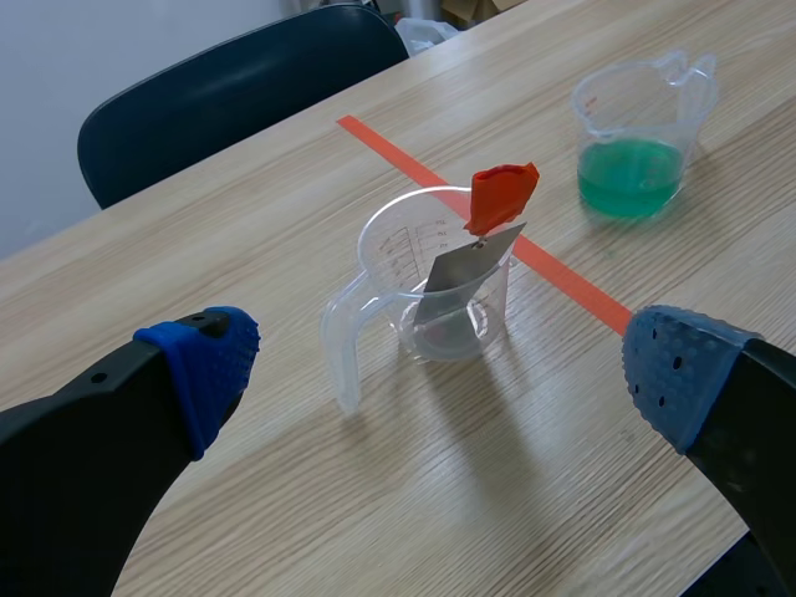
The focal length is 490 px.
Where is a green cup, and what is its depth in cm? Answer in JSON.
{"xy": [634, 131], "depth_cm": 32.5}
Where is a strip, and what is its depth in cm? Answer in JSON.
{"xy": [437, 280], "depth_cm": 25.5}
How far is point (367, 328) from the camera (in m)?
0.362
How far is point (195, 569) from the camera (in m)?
0.275
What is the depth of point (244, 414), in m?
0.336
